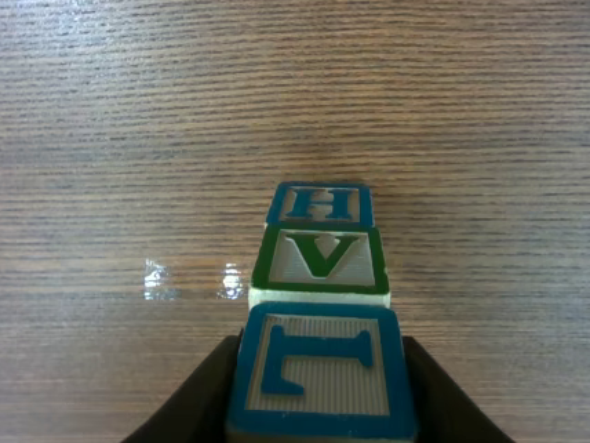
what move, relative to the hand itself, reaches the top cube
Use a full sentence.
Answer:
Expressed in the hand's own frame, the displacement to the top cube is 2mm to the right, 15mm up and 44mm forward.
